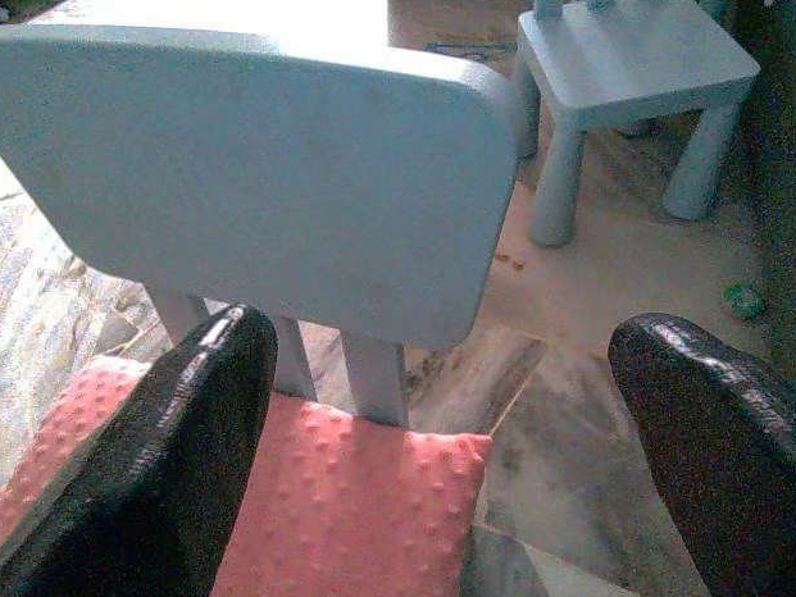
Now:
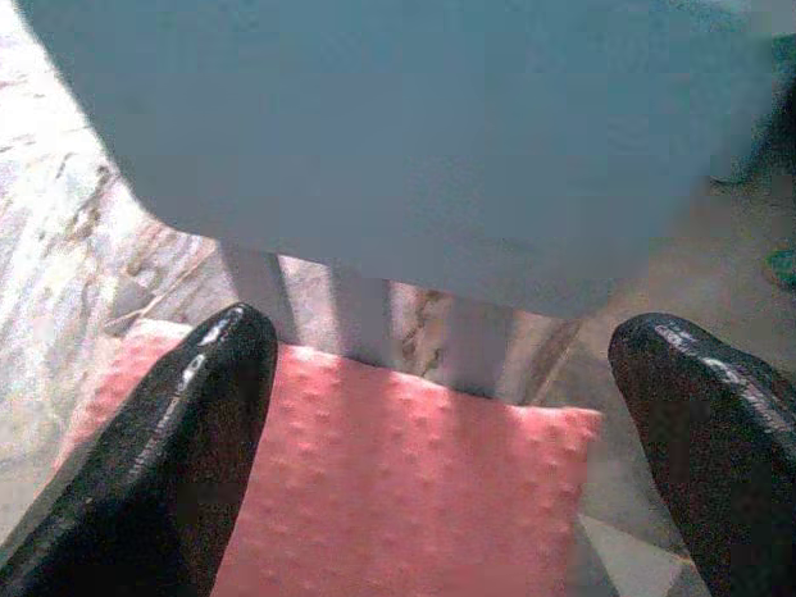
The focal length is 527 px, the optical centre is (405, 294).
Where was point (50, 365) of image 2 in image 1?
[38, 396]
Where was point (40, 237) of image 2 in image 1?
[39, 276]
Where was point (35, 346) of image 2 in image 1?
[25, 378]
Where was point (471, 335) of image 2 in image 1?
[366, 367]
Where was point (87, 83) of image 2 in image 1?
[19, 151]
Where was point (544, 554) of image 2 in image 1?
[421, 572]
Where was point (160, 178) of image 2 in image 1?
[89, 229]
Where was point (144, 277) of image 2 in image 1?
[130, 312]
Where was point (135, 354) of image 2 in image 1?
[80, 387]
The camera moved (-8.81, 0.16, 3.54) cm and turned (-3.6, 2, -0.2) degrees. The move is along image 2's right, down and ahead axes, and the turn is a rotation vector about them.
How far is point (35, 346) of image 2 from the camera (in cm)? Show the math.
Same point in image 1: (25, 378)
Lens distortion: small
Without the rotation = (25, 378) rotated by (3.6, -2, 0.2) degrees = (-1, 345)
Disparity in x = -1 - 35 = -36 px
Pixels from centre = -1 - 405 = -406 px
Depth = (focal length × move right - pixels from centre × move ahead) / disparity = (527 × (-8.81) - (-406) × 3.54) / (-36) = (-4642.87 - (-1437.24)) / (-36) = -3205.63 / (-36) = 89.0 cm
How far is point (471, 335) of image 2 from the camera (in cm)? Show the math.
Same point in image 1: (366, 367)
Lens distortion: small
Without the rotation = (366, 367) rotated by (3.6, -2, 0.2) degrees = (348, 334)
Disparity in x = 348 - 471 = -123 px
Pixels from centre = 348 - 405 = -57 px
Depth = (focal length × move right - pixels from centre × move ahead) / disparity = (527 × (-8.81) - (-57) × 3.54) / (-123) = (-4642.87 - (-201.78)) / (-123) = -4441.09 / (-123) = 36.1 cm
